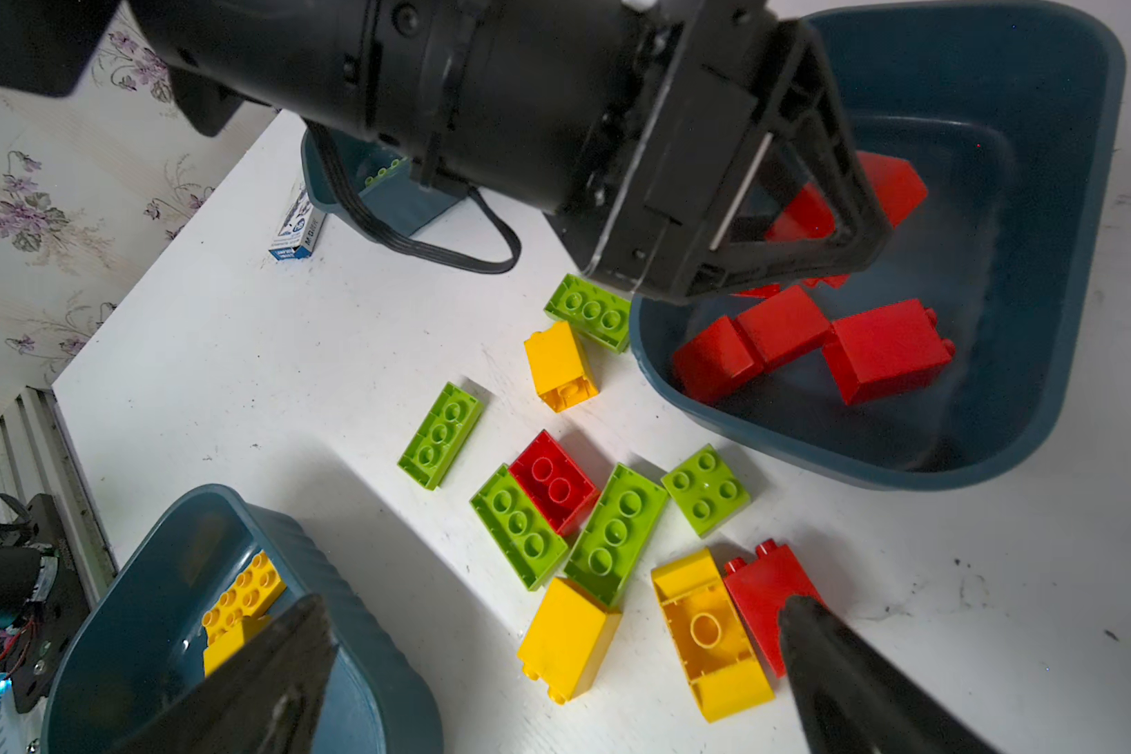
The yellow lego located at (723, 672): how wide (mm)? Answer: 31 millimetres
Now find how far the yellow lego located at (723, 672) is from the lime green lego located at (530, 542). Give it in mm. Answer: 114 millimetres
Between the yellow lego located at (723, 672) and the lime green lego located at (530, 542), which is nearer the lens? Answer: the yellow lego
